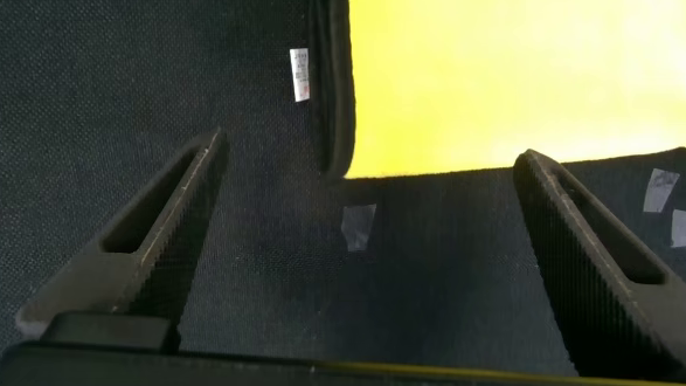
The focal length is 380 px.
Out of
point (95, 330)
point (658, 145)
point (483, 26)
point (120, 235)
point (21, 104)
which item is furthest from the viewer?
point (658, 145)

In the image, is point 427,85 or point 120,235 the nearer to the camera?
point 120,235

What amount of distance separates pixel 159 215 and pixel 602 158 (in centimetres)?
24.2

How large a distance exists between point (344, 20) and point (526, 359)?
0.231 meters

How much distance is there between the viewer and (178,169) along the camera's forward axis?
0.105 m

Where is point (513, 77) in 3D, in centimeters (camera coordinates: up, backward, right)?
(6.2, -20.6, 9.2)

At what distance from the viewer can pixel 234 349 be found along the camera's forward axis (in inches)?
7.90

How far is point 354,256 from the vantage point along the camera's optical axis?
0.208 m

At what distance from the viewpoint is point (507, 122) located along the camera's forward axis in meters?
0.210

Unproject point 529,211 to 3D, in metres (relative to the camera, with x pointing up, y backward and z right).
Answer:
(-0.005, -0.115, 0.056)

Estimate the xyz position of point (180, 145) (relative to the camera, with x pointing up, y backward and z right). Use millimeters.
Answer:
(23, -179, -78)

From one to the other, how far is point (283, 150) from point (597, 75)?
7.16 inches

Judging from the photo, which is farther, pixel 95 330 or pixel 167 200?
pixel 167 200

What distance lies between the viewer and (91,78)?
0.166 metres

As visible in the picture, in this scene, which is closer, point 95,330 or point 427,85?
point 95,330

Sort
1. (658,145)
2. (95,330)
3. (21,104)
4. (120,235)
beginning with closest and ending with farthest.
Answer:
(95,330) < (120,235) < (21,104) < (658,145)

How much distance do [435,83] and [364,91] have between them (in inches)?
1.52

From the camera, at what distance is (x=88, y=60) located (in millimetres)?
165

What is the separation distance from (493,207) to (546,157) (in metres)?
0.111

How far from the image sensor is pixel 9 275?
0.553 feet

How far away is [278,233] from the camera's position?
19.7 cm

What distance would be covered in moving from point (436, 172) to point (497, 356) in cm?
12.6

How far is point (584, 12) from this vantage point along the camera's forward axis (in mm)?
208
